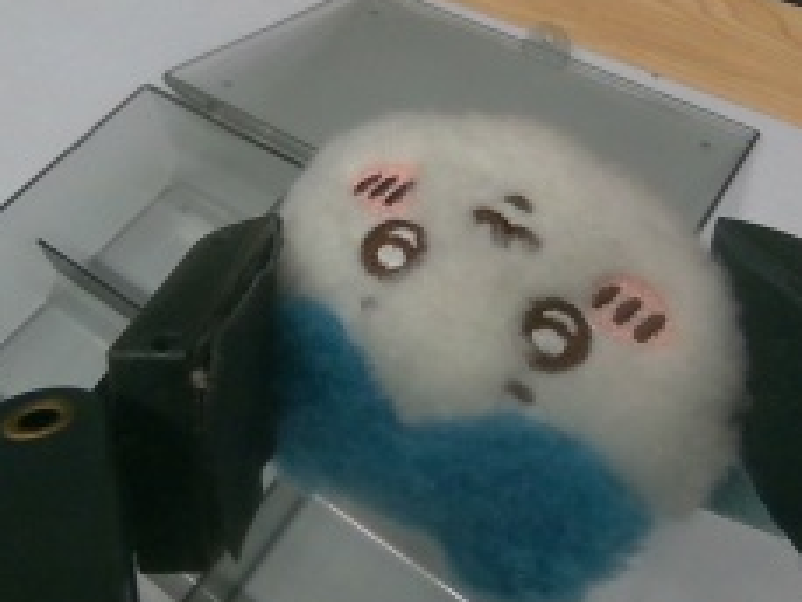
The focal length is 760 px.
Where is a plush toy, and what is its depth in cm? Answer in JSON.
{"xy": [516, 383], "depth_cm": 7.0}
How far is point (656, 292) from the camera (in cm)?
7.3
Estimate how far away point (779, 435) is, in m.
0.079
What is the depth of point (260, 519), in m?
0.215
